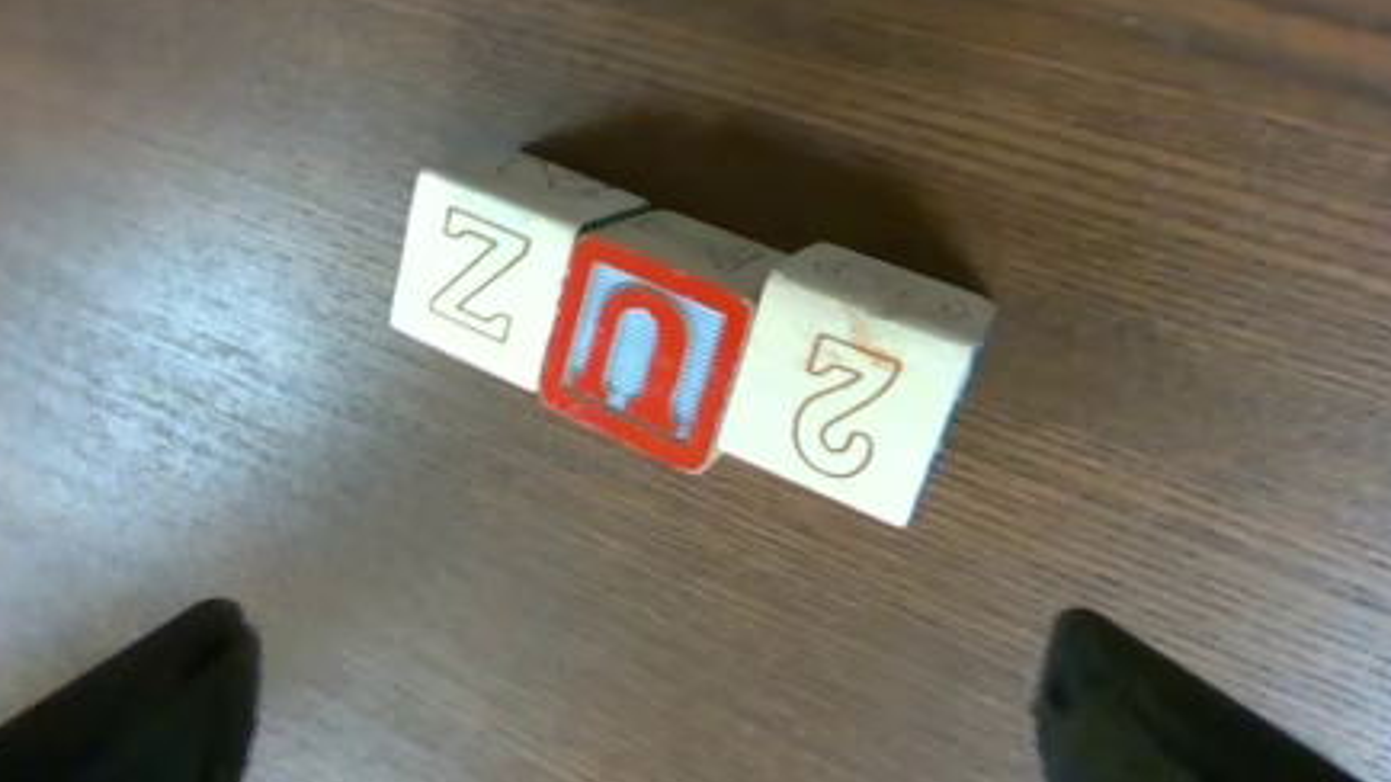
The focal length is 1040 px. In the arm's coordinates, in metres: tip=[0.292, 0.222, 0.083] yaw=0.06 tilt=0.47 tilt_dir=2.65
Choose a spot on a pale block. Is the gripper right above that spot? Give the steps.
Pale block: pixel (866, 334)
Spot straight below the gripper: (812, 446)
Error right in the image ≈ 0.007 m
Error up in the image ≈ 0.018 m
Image right, in the arm's axes = (cos(yaw), sin(yaw)) = (cos(0.06), sin(0.06)) = (0.998, 0.060)
Image up, in the arm's axes = (-sin(yaw), cos(yaw)) = (-0.060, 0.998)
Move = error right * image right + error up * image up = 0.007 * (0.998, 0.060) + 0.018 * (-0.060, 0.998) = (0.006, 0.018) m
Target = tip + move = (0.292, 0.222) + (0.006, 0.018) = (0.298, 0.240) m
Length of the move = sqrt(0.006^2 + 0.018^2) = 0.019 m
Lined up (within 0.02 m)? 0.019 < 0.02, so yes
